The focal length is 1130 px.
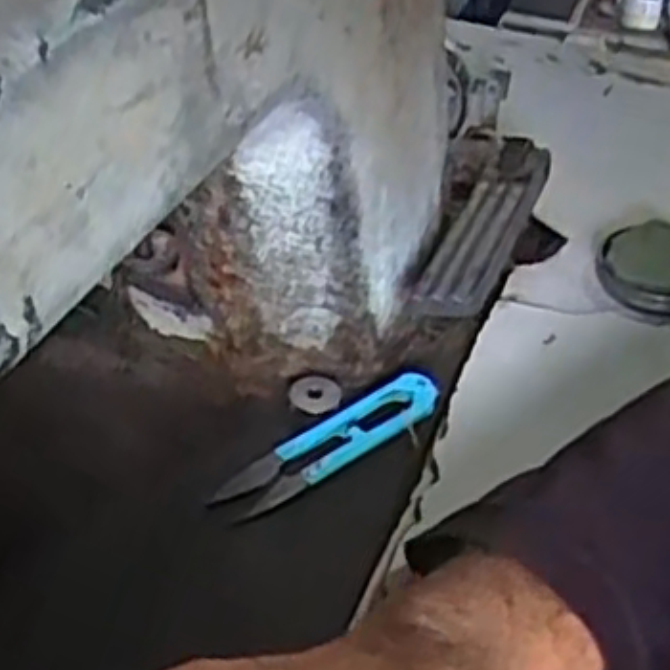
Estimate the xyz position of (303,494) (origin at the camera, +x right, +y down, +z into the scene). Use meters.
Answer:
(-0.012, 0.060, 0.419)

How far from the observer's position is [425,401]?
45.2 cm

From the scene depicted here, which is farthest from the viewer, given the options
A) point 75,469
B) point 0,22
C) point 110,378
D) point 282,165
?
point 110,378

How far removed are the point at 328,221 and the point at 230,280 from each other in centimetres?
4.8

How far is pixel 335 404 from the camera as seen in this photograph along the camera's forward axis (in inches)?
17.80

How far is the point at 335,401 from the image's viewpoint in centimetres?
45.2

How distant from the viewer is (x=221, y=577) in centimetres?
40.0

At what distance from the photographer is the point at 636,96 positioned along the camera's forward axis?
2.090 feet

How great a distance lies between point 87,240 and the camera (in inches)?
9.82

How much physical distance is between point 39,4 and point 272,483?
23.3 centimetres

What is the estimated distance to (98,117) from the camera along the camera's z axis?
242 mm

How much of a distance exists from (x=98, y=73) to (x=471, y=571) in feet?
0.55

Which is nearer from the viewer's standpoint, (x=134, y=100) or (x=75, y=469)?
(x=134, y=100)

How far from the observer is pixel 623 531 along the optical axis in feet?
1.08

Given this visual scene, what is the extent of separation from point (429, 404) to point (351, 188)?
0.10 metres

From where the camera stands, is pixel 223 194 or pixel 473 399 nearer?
pixel 223 194

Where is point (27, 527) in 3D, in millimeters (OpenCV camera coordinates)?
(-110, 69, 400)

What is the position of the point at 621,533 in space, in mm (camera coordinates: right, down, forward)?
(84, 58, 328)

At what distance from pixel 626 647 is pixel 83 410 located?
9.27 inches

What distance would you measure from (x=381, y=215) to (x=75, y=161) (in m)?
0.20

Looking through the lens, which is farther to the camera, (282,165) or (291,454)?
(291,454)

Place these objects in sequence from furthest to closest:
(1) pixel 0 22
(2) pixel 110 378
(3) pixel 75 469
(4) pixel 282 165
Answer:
(2) pixel 110 378
(3) pixel 75 469
(4) pixel 282 165
(1) pixel 0 22

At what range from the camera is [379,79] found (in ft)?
1.32
